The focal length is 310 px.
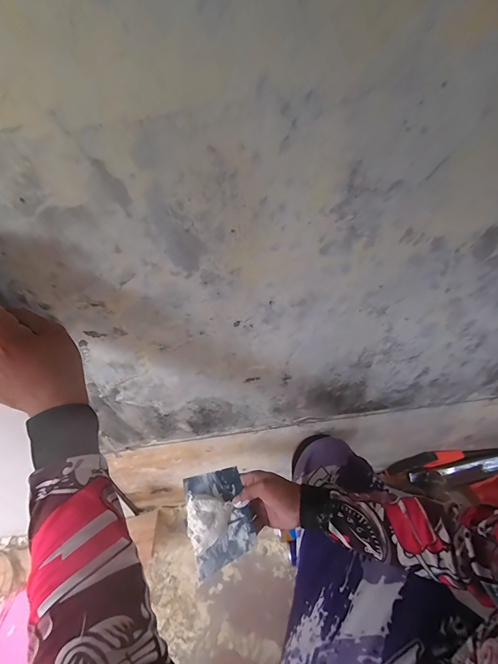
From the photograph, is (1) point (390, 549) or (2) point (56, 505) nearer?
(2) point (56, 505)

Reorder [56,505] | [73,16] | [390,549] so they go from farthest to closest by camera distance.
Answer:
[390,549] > [56,505] > [73,16]

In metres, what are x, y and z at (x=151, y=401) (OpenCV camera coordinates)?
(-0.157, 0.112, 0.506)

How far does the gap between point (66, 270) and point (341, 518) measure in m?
0.50

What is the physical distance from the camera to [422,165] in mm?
307

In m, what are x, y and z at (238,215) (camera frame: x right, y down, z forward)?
(-0.011, -0.117, 0.317)

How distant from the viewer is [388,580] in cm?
44.6

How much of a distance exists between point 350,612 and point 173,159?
593mm

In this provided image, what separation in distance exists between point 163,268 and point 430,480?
88.8cm

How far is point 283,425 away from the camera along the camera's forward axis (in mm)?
624

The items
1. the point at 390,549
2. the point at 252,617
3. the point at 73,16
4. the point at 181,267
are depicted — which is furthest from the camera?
the point at 252,617

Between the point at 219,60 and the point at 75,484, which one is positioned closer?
the point at 219,60

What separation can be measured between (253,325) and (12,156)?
11.59 inches

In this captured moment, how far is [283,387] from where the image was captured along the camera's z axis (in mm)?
540

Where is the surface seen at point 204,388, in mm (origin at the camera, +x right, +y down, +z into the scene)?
(-71, 91, 507)

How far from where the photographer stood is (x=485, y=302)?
0.47 m

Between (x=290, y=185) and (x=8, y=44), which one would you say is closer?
(x=8, y=44)

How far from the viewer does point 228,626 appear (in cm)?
65.9

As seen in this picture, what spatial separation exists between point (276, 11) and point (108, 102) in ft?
0.45

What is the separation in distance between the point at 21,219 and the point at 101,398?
282 millimetres

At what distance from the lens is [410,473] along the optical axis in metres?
0.87

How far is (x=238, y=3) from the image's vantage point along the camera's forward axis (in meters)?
0.21

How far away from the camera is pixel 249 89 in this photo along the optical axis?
0.807ft
